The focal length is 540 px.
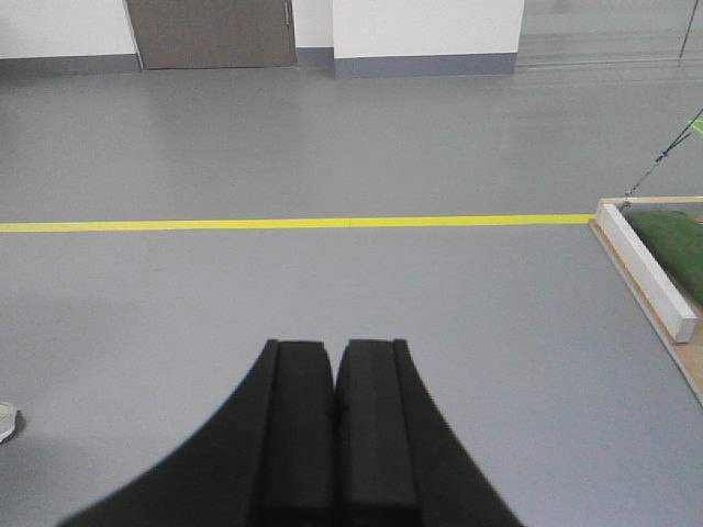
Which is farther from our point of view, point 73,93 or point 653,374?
point 73,93

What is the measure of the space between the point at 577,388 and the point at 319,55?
7.904ft

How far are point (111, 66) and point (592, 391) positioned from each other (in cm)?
306.0

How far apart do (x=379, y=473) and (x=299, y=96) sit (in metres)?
2.764

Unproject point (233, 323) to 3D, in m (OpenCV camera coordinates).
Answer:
(-0.272, 0.219, 1.400)

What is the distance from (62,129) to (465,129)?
1841 millimetres

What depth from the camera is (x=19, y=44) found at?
315.2 cm

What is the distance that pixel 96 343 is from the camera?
136.8cm

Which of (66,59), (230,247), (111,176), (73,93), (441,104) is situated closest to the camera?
(230,247)

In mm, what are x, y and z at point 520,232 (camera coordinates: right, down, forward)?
(554, -19, 1666)

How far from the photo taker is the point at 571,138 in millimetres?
2170

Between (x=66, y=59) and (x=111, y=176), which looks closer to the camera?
(x=111, y=176)

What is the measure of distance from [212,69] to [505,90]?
5.435 ft

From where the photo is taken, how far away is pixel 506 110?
8.045 feet

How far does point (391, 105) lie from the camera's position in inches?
100.87

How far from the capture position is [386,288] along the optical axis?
1483 mm

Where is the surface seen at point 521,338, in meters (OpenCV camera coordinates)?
(0.436, 0.240, 1.306)

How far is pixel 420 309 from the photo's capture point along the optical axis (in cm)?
140.9

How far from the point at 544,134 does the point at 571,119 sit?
212mm

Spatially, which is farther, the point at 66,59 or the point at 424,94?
the point at 66,59

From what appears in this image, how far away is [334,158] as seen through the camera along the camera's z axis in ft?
7.055

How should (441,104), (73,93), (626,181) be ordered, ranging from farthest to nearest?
(73,93) > (441,104) > (626,181)

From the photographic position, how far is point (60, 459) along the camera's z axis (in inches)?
43.30
